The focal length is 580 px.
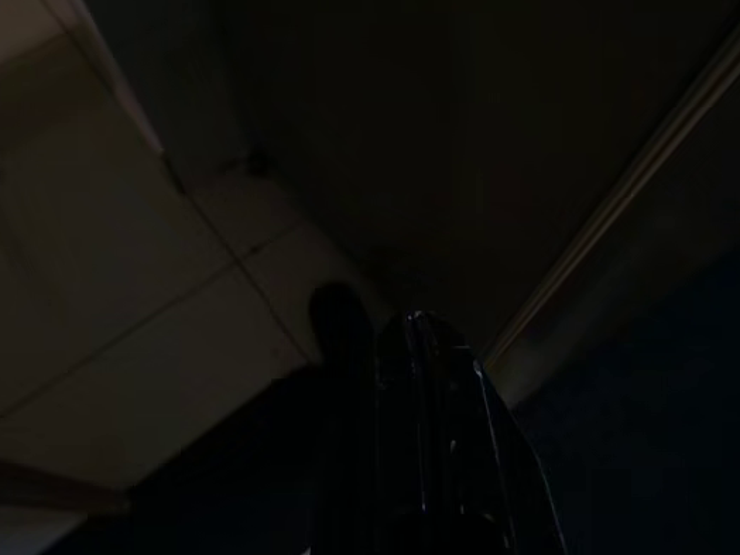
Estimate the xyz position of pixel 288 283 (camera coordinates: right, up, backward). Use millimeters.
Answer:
(-116, -7, -821)

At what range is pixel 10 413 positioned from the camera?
764 millimetres

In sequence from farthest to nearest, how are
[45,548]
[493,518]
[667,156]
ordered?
1. [45,548]
2. [667,156]
3. [493,518]

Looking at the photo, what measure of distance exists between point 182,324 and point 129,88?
31.5 centimetres

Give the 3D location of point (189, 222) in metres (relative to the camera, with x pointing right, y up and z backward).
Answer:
(-0.271, 0.083, -0.864)

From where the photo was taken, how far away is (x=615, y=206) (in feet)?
0.97

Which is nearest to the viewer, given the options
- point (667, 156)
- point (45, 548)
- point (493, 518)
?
point (493, 518)

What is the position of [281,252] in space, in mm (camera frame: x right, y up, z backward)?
(-129, 38, -842)

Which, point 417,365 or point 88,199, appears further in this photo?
point 88,199

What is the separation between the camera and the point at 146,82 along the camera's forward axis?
2.341 ft

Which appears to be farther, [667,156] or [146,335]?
[146,335]

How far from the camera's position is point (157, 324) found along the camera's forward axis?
2.621ft

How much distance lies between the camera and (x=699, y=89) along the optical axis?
0.711 feet

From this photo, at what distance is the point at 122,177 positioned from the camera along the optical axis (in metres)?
0.90

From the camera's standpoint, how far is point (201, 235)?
85.6 centimetres

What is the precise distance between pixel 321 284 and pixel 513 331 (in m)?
0.38

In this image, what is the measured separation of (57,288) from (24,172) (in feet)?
0.71

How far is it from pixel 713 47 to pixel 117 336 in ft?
2.54

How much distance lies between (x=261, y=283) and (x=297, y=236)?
0.09m

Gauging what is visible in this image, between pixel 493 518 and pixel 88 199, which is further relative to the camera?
pixel 88 199

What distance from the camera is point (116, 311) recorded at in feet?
2.66

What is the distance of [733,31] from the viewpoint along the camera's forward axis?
0.19 m

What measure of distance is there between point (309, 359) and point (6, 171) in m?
0.58
